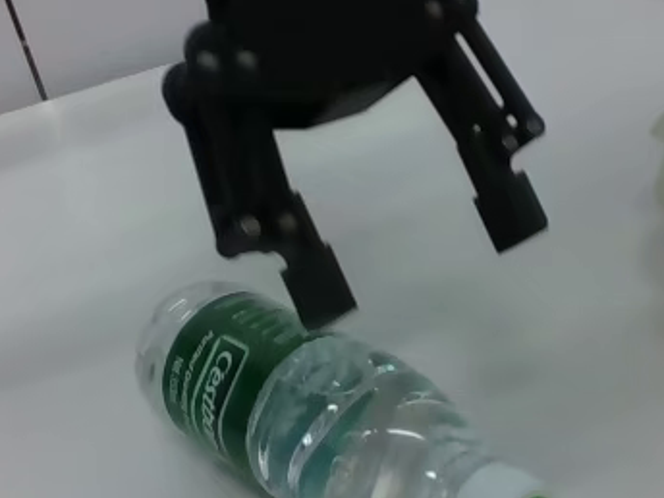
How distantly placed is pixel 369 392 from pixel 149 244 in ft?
0.945

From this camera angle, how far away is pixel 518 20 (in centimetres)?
83.3

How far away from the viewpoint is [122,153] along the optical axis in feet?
2.488

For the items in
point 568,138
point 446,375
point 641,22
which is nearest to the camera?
point 446,375

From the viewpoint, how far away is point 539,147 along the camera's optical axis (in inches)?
25.04

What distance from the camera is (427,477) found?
1.131 ft

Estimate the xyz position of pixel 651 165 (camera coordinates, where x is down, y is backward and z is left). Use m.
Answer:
(-0.043, -0.589, -0.162)

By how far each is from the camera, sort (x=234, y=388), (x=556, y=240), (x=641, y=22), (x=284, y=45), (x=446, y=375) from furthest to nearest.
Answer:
(x=641, y=22) → (x=556, y=240) → (x=446, y=375) → (x=234, y=388) → (x=284, y=45)

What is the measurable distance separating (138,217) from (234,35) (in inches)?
14.02

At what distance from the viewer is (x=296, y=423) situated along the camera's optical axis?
36.7cm

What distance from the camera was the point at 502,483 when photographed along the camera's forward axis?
33.2cm

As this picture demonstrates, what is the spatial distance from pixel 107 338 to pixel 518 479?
0.267 m

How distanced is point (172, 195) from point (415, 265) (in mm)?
190

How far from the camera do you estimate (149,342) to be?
43.1 centimetres

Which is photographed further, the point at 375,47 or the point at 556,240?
the point at 556,240

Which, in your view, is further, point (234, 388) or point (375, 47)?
point (234, 388)

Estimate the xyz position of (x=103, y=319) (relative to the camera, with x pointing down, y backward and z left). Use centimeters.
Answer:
(3.4, -56.5, 10.9)

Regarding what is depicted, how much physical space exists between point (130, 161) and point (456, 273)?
288mm

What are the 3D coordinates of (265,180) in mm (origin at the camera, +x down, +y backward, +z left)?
(-19, -332, 19)

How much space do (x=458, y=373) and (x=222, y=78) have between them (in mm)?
186

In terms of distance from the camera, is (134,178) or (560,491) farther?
(134,178)

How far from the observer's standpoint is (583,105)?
2.214 ft

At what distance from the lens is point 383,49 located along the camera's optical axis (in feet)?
1.092
